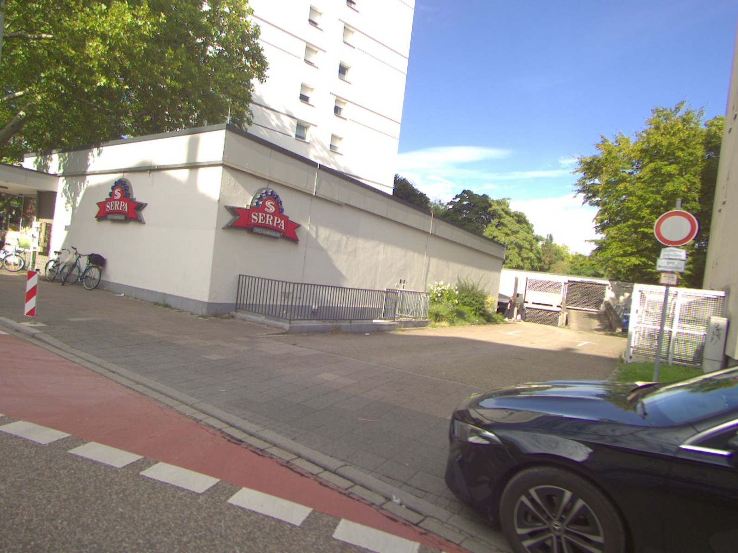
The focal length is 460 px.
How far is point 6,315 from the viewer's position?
26.4 ft

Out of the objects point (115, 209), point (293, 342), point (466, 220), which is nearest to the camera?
point (293, 342)

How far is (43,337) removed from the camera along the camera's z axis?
689cm

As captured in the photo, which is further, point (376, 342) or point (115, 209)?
point (115, 209)

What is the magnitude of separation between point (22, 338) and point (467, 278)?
2069cm

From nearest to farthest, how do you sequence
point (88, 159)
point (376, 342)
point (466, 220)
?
point (376, 342) → point (88, 159) → point (466, 220)

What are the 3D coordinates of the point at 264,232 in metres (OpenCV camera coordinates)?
(-2.75, -1.11, 11.86)

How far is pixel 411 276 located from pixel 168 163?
1065 centimetres

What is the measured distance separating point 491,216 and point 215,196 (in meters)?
61.1

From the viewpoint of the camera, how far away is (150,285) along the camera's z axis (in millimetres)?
12130

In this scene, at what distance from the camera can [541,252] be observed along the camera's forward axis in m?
66.3

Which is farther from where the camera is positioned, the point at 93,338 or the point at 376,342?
the point at 376,342

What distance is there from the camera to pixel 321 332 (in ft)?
36.2

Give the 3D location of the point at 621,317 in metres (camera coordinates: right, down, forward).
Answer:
(17.18, 2.70, 32.01)

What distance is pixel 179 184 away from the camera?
38.2 ft

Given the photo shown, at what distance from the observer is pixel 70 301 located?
10.6 metres

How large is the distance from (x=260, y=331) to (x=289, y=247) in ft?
12.2

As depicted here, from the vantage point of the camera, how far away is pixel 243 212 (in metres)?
11.2

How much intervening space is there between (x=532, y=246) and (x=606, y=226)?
4409 centimetres

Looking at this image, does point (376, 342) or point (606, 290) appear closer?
point (376, 342)

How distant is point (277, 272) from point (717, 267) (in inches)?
581

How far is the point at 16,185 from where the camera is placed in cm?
1485

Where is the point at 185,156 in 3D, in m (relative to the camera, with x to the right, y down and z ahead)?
(-4.67, -2.93, 11.42)
